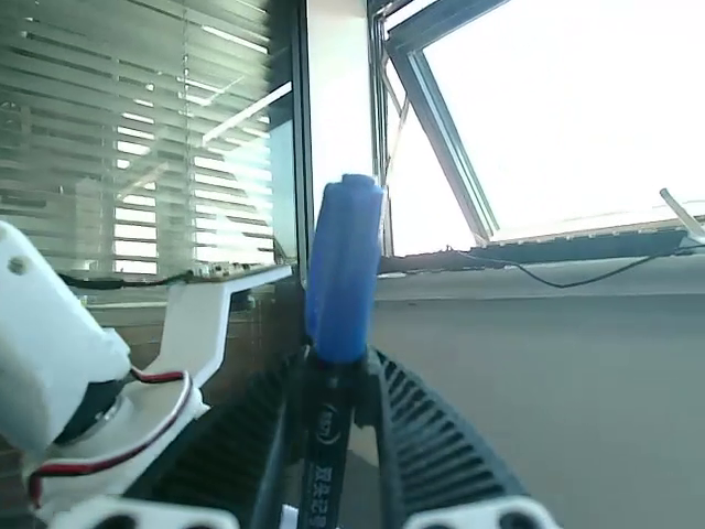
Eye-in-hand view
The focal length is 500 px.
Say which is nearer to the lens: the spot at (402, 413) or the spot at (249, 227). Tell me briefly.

The spot at (402, 413), I think.

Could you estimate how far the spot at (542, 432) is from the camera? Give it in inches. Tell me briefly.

That's 19.7 inches.

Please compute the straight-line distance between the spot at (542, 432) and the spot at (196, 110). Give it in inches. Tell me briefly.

About 25.0 inches.

